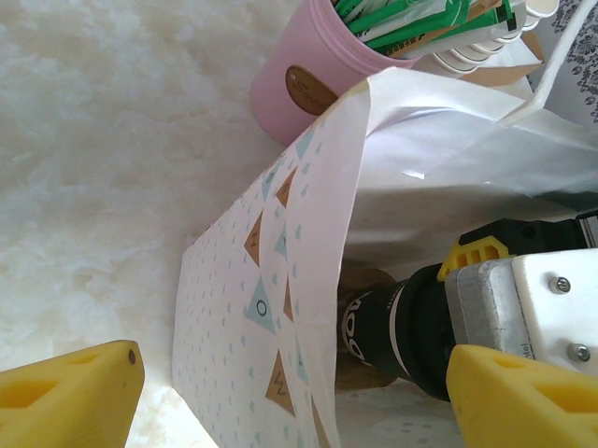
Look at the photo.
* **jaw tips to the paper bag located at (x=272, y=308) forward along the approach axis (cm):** 3.5
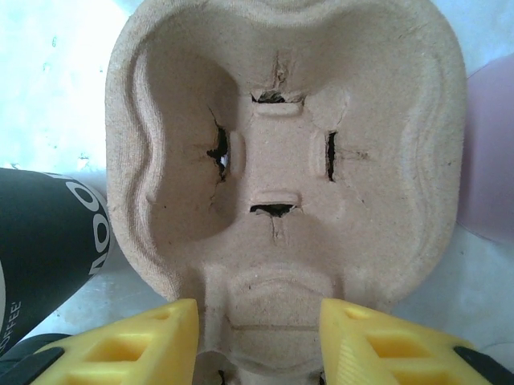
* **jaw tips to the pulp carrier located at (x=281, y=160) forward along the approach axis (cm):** 5.6
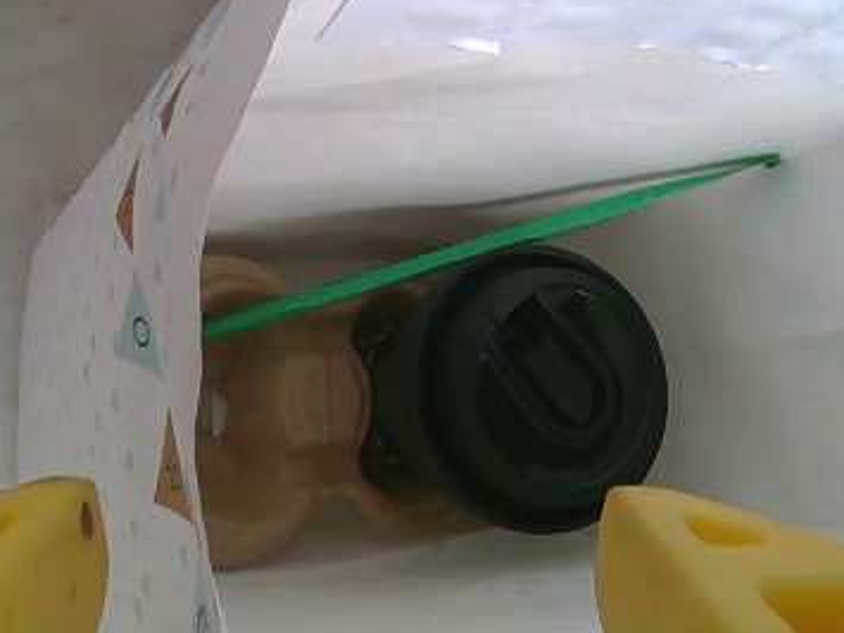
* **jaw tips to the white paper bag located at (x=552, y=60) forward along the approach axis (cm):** 12.9
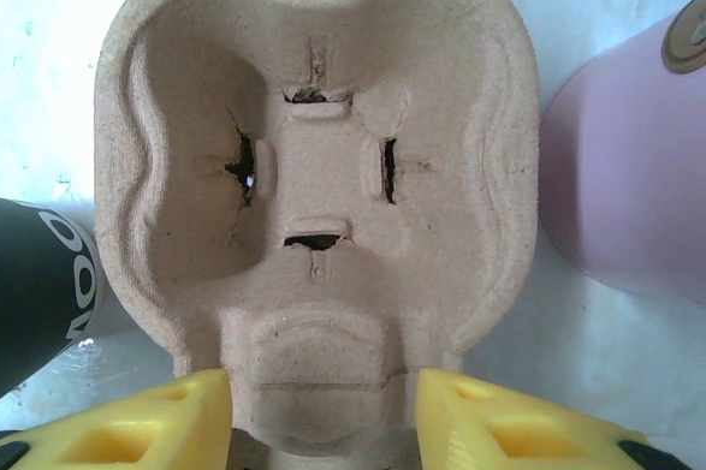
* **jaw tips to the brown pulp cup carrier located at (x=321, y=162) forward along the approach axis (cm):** 7.4
